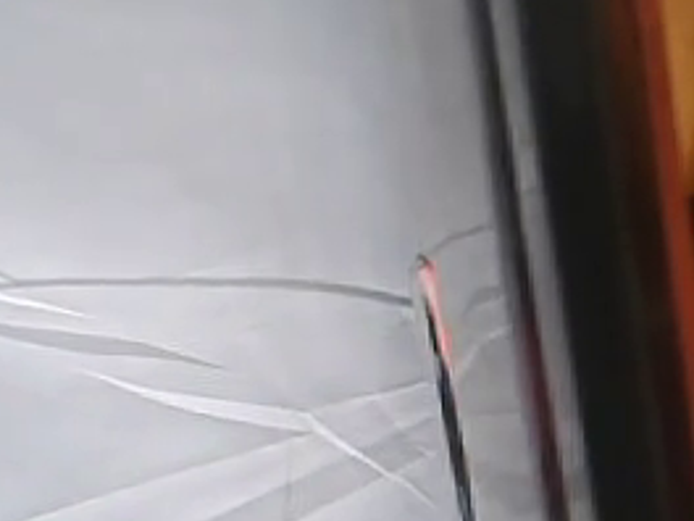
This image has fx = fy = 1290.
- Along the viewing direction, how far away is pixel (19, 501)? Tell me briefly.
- The depth of pixel (19, 501) is 654 millimetres.
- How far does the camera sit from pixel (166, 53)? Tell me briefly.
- The z-distance from the camera to pixel (166, 53) is 634 millimetres.
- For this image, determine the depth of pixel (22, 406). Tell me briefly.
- The estimated depth of pixel (22, 406) from the camera is 648 millimetres.
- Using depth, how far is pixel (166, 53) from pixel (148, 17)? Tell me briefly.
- The distance of pixel (166, 53) from pixel (148, 17) is about 19 millimetres.
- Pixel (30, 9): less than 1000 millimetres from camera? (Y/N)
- Y
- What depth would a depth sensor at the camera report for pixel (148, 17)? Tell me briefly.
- Pixel (148, 17) sits 631 millimetres from the camera.
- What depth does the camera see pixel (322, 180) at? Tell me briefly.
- From the lens, pixel (322, 180) is about 654 millimetres away.
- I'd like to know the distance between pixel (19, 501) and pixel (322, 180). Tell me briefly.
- Between pixel (19, 501) and pixel (322, 180), the distance is 216 millimetres.
